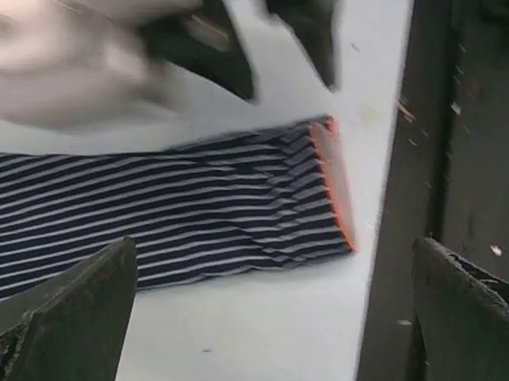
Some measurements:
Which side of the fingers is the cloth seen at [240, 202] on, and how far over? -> 1.9 centimeters to the left
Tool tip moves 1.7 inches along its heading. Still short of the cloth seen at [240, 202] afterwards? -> yes
